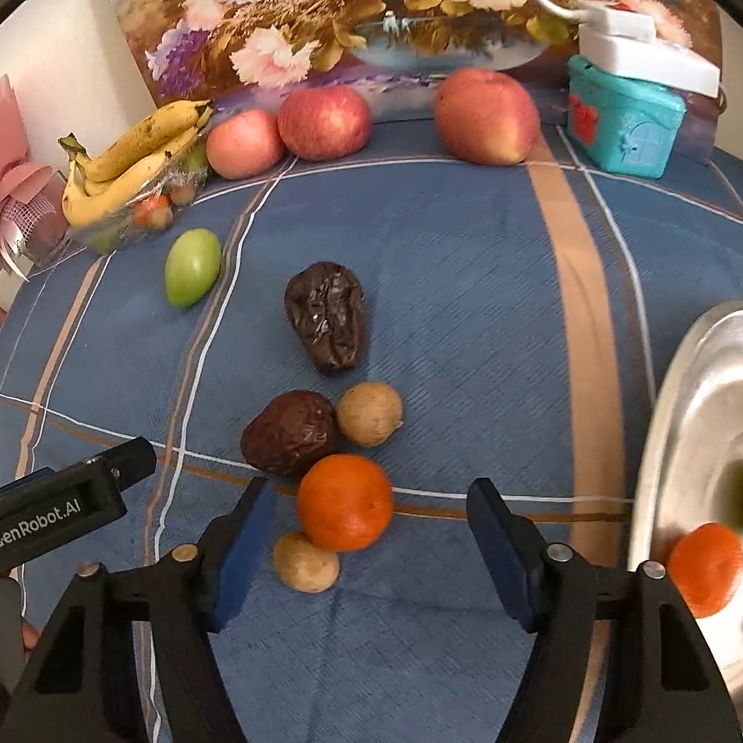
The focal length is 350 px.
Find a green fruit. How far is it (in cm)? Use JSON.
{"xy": [193, 262], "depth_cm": 18.8}
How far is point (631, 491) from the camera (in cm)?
11.2
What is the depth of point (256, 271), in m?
0.20
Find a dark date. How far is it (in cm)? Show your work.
Location: (323, 300)
Edges: (293, 328), (364, 305)
Apparent size = √((364 - 293)² + (328 - 305)²) = 75 px
Actual size ≈ 3.4 cm
Distance from the camera = focal length × actual size / apparent size = 350 × 3.4 / 75 = 15.9 cm
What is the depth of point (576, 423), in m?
0.13
